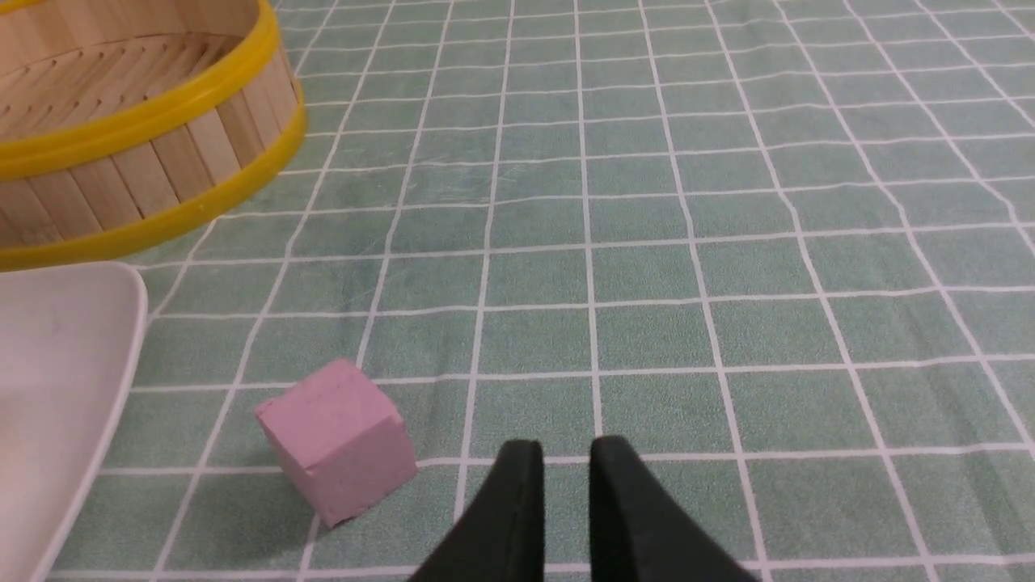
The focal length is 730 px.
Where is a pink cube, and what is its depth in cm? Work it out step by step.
Position in the image: (335, 440)
Endpoints: (304, 379), (378, 501)
Apparent size = sqrt((378 - 304)^2 + (501 - 379)^2) = 143 px
Actual size ≈ 4.7 cm
Depth = focal length * actual size / apparent size = 730 * 4.7 / 143 = 24.0 cm
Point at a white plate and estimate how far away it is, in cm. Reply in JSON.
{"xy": [72, 389], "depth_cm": 28.8}
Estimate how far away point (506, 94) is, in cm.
46.2
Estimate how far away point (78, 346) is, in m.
0.302
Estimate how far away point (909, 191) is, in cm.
35.6
